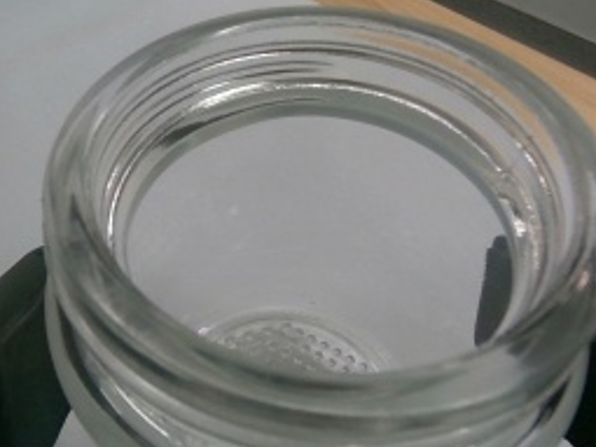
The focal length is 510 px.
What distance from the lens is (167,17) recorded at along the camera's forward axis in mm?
310

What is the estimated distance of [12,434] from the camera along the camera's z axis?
0.064 m

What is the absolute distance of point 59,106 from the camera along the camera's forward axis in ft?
0.817

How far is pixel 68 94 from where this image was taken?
10.07 inches

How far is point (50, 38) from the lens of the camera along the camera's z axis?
0.284 meters

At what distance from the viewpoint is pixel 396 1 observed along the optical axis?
37.3cm

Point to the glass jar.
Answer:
[333,270]

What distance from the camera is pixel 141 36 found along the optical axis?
0.295 metres

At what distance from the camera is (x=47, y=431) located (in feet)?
0.240
